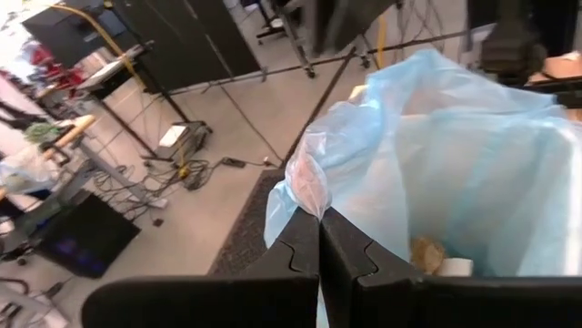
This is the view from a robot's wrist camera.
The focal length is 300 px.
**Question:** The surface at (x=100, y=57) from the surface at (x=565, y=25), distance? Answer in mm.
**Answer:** Roughly 2930 mm in a straight line.

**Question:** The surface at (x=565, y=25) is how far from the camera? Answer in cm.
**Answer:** Looks like 76.0 cm.

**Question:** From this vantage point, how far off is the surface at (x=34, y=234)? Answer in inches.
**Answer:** I'd estimate 78.5 in.

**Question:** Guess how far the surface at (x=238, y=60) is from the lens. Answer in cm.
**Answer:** Maybe 352.3 cm.

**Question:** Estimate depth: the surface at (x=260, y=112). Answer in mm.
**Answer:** That's 3025 mm.

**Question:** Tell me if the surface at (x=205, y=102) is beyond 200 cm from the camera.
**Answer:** yep

